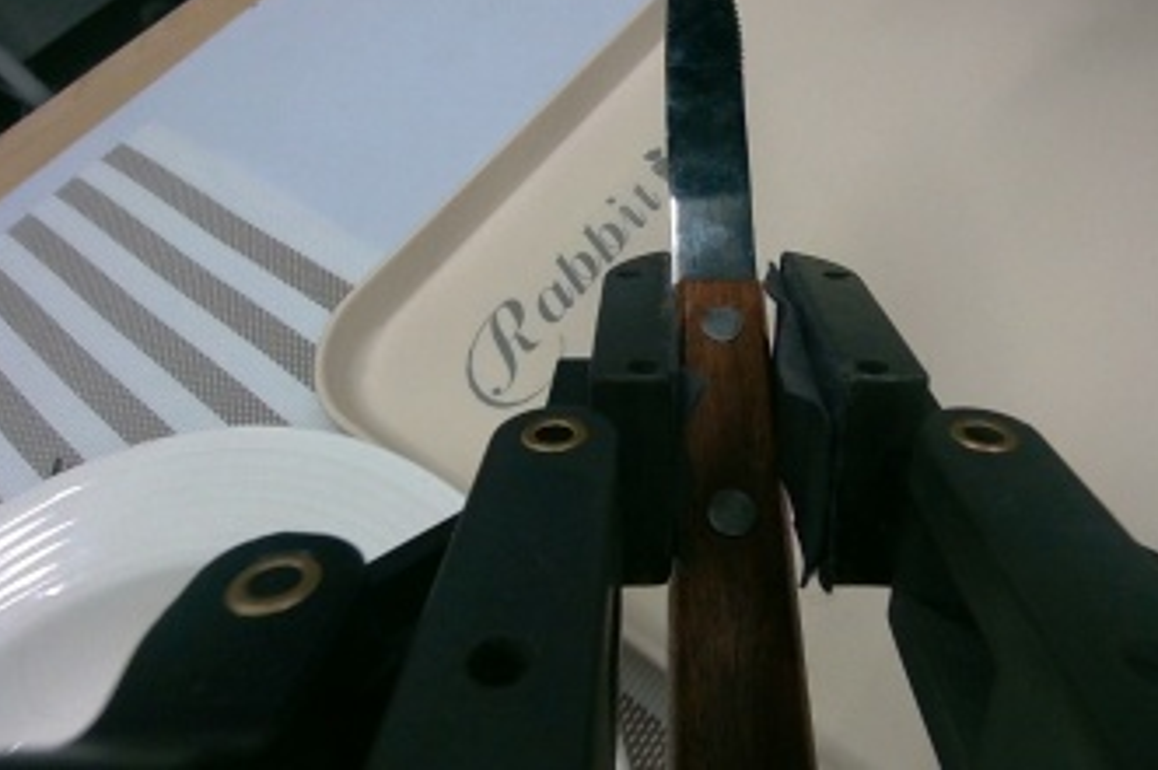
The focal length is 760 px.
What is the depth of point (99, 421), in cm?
23.6
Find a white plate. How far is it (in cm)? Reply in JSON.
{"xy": [64, 568], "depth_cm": 17.5}
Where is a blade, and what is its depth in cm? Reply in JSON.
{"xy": [704, 113], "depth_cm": 12.5}
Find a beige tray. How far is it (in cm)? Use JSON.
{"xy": [1100, 180], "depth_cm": 21.2}
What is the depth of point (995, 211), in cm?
21.3
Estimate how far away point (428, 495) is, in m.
0.159
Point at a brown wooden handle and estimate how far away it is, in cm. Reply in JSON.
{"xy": [739, 708], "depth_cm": 8.0}
